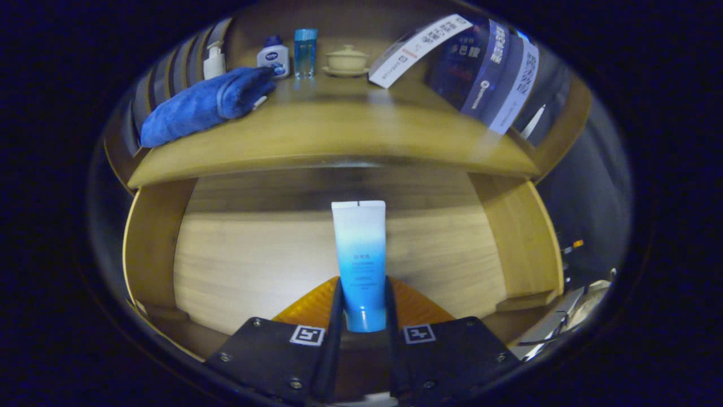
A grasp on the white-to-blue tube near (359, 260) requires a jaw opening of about 32 millimetres.
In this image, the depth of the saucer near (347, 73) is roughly 223 millimetres.
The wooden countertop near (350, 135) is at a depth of 128 millimetres.
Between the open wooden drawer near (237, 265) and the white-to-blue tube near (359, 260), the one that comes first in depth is the white-to-blue tube.
